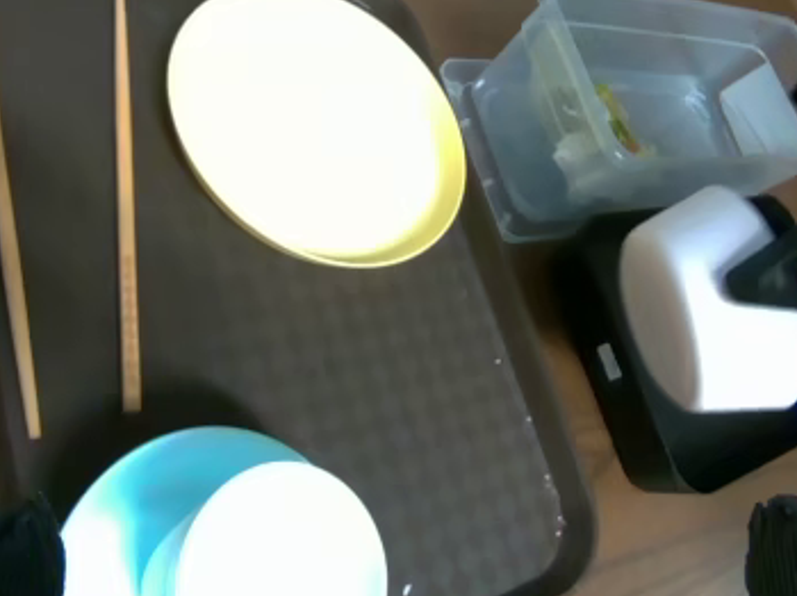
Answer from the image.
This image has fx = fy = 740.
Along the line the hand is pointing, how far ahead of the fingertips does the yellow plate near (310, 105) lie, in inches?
14.5 in

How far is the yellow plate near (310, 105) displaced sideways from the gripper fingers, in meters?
left 0.053 m

